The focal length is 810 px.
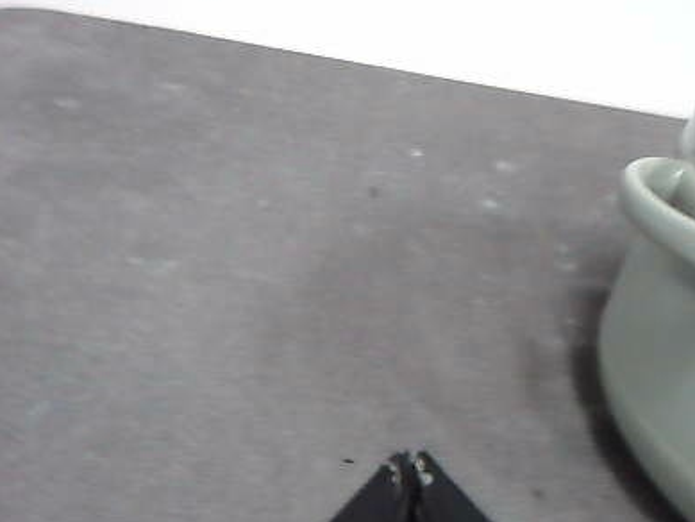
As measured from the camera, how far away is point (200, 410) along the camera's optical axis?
321mm

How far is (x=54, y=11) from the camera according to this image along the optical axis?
769 mm

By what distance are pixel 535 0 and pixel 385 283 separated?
43.6 centimetres

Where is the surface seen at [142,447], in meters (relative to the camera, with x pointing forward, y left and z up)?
(0.299, 0.075, -0.068)

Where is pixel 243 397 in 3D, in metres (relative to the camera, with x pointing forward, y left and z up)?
(0.330, 0.042, -0.056)

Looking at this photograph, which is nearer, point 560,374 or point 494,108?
point 560,374

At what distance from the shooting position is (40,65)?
2.094 feet

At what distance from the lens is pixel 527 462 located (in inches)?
12.46

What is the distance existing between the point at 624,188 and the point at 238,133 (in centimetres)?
37.0

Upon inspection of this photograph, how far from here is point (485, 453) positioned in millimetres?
318

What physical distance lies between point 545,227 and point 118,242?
25.8 centimetres

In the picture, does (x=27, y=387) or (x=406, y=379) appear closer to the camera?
(x=27, y=387)

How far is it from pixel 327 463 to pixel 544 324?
6.24 inches

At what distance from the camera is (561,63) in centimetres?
77.7

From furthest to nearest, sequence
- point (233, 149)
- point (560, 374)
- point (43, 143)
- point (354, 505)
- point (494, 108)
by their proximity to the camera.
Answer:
point (494, 108)
point (233, 149)
point (43, 143)
point (560, 374)
point (354, 505)

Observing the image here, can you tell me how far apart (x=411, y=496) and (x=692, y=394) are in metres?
0.187

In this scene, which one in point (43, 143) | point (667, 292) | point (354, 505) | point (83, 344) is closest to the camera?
point (354, 505)

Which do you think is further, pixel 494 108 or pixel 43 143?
pixel 494 108

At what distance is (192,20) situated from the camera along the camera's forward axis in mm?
765

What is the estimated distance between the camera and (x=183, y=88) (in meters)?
0.644

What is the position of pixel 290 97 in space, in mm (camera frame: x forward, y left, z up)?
(664, 45, 130)

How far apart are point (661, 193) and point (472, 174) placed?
0.989ft

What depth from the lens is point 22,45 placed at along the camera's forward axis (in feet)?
2.212
